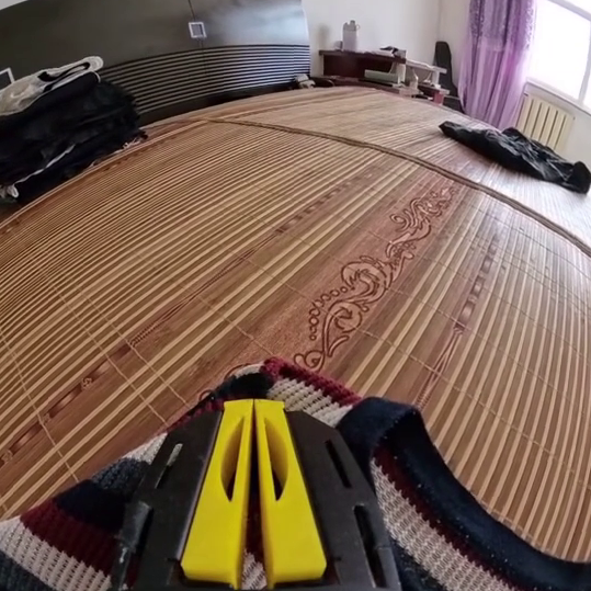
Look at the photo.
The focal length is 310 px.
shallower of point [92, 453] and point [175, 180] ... point [92, 453]
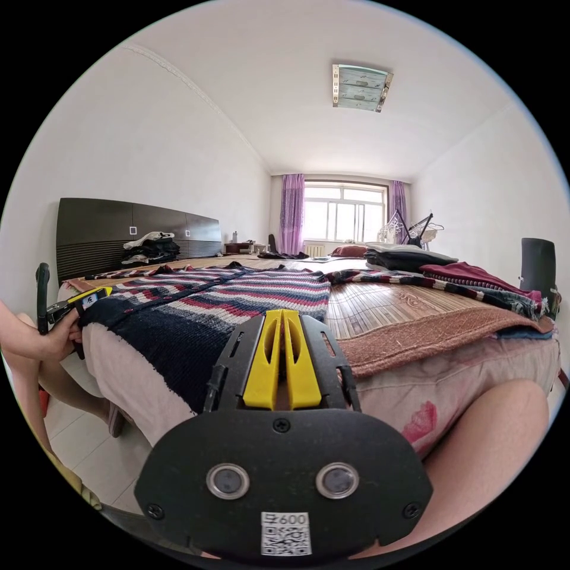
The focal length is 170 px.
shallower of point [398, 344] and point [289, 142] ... point [398, 344]
